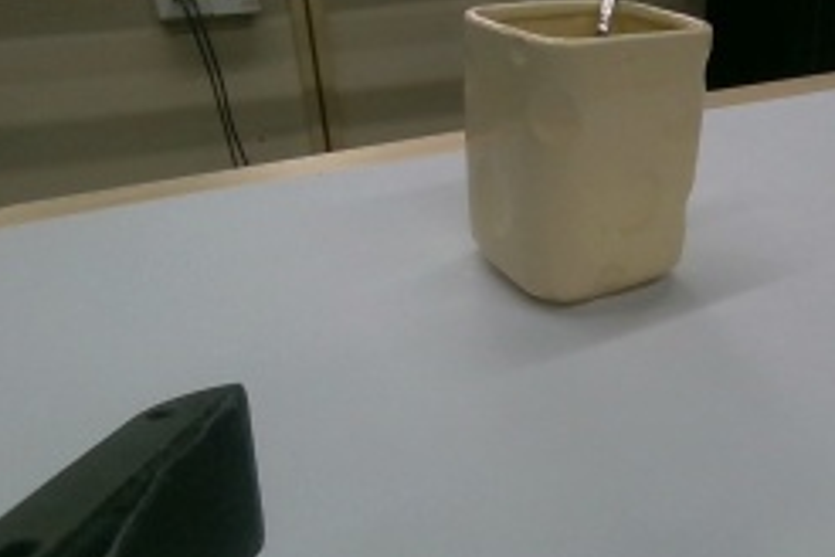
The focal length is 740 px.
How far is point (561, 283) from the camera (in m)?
0.307
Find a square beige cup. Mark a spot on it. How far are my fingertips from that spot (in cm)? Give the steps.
Where the fingertips would meet: pixel (590, 412), depth: about 11.4 cm
Square beige cup: pixel (582, 100), depth: about 26.3 cm
Forward = object depth - fingertip depth = 26.3 - 11.4 = 14.9 cm
Right of the fingertips: about 1.0 cm
Down from the fingertips: about -10.2 cm
Straight-line distance = sqrt(forward^2 + right^2 + down^2) = sqrt(14.9^2 + 1.0^2 + (-10.2)^2) = 18.1 cm
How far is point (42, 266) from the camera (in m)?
0.349
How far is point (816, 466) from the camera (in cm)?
23.8
